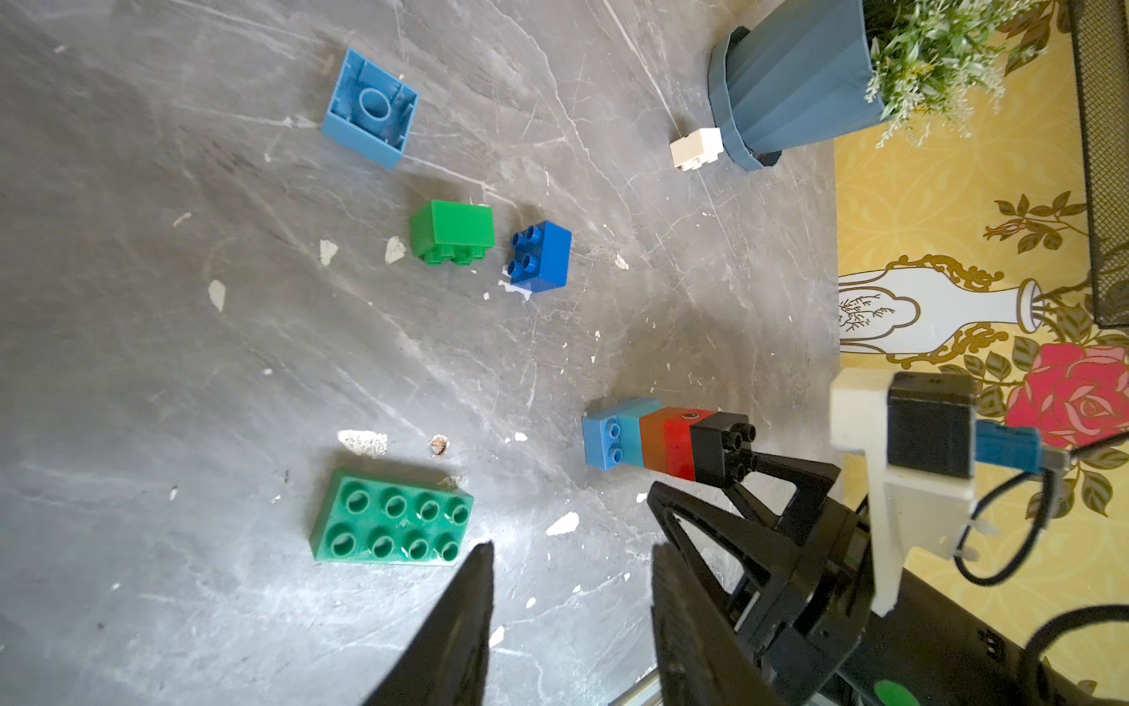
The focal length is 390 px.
**Question:** Please estimate the real-world length of the long green brick at x=391, y=520, taking its longest visible dimension.
[A] 20.3 centimetres [B] 11.5 centimetres [C] 6.5 centimetres
**Answer:** [C] 6.5 centimetres

**Question:** Estimate how far from the lens the long green brick at x=391, y=520 is.
[A] 3.7 centimetres [B] 8.1 centimetres [C] 17.6 centimetres [D] 1.7 centimetres
**Answer:** [C] 17.6 centimetres

